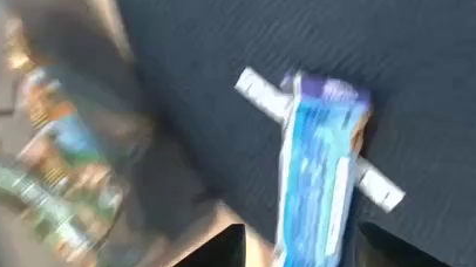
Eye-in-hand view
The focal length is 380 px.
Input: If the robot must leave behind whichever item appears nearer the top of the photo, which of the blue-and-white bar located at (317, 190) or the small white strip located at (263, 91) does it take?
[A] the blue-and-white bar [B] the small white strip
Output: A
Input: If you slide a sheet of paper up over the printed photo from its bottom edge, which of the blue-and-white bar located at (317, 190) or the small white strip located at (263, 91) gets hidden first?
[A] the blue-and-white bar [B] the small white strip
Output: A
